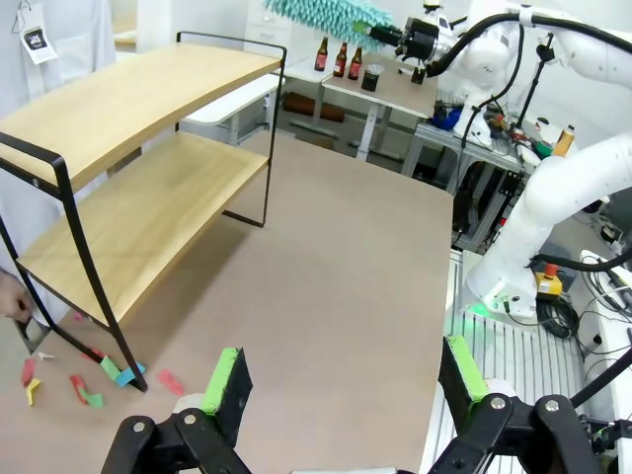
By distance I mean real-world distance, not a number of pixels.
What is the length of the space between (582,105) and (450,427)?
12.546 ft

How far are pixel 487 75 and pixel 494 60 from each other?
43mm

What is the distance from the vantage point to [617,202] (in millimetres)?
2860

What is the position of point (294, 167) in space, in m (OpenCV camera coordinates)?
(-0.067, -0.197, 0.914)

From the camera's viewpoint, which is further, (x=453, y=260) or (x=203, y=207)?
(x=453, y=260)

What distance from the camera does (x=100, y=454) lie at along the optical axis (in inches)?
13.61

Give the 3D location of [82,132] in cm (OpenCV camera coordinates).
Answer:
(-21.2, -9.9, 25.9)

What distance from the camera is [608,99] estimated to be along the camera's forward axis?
8.844 feet

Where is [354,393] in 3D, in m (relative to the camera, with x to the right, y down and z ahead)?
(0.049, 0.220, 0.495)

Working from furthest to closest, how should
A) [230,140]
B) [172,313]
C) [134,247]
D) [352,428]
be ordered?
1. [230,140]
2. [172,313]
3. [352,428]
4. [134,247]

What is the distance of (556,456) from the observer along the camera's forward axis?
6.6cm

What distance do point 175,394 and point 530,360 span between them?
0.79 meters

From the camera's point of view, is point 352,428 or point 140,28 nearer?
point 352,428

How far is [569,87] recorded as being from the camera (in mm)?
2806

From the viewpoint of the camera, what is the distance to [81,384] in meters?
0.41

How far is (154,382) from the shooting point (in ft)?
1.46

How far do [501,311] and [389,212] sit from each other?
1.284 ft

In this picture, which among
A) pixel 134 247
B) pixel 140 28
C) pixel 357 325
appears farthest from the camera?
pixel 140 28

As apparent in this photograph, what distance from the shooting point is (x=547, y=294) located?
88.2 cm

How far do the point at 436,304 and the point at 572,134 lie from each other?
1.61 meters

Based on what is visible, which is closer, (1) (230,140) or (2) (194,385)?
(2) (194,385)

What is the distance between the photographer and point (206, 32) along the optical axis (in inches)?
71.68

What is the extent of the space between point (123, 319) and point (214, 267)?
28.8 centimetres
